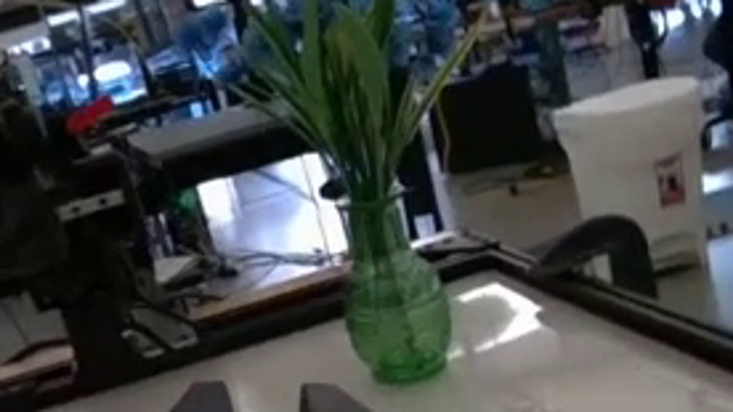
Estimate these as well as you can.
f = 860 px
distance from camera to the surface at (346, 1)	0.559 meters
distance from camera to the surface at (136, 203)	0.640 meters
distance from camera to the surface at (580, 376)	0.580 meters
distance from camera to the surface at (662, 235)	3.272 meters
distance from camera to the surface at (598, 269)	0.762 meters
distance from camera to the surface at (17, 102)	0.571 meters
